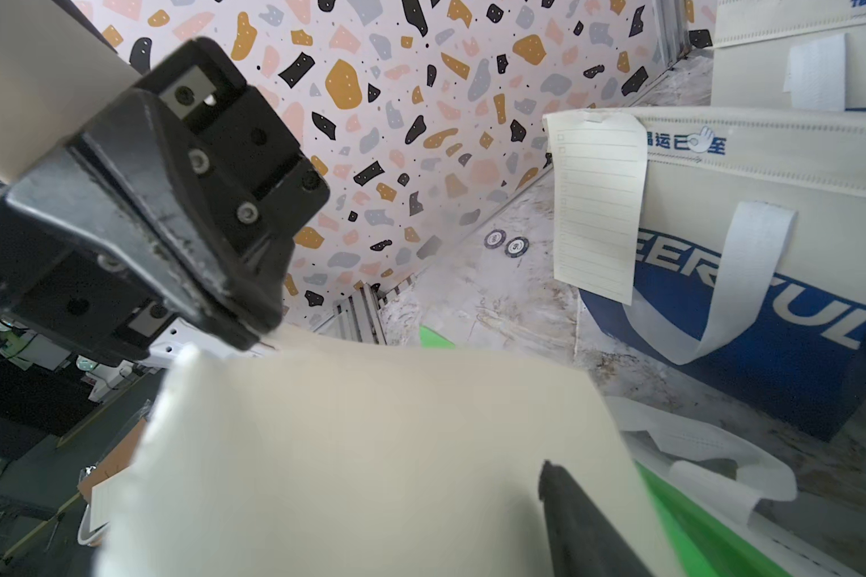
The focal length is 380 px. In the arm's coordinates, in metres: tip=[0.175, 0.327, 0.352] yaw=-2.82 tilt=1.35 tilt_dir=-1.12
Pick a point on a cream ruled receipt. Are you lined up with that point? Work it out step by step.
Cream ruled receipt: pixel (598, 139)
Where the gripper would land if lowered vertically: below the picture
Gap right in the picture ≈ 0.094 m
Gap up in the picture ≈ 0.223 m
Picture right, in the arm's axes = (cos(yaw), sin(yaw)) = (cos(-2.82), sin(-2.82)) = (-0.949, -0.316)
Picture up, in the arm's axes = (-sin(yaw), cos(yaw)) = (0.316, -0.949)
Move = gap right × picture right + gap up × picture up = 0.094 × (-0.949, -0.316) + 0.223 × (0.316, -0.949) = (-0.019, -0.241) m
Goal = tip + move = (0.175, 0.327) + (-0.019, -0.241) = (0.156, 0.086) m
Length of the move = √((-0.019)² + (-0.241)²) = 0.242 m
Lined up (within 0.02 m)? 0.242 ≥ 0.02, so no
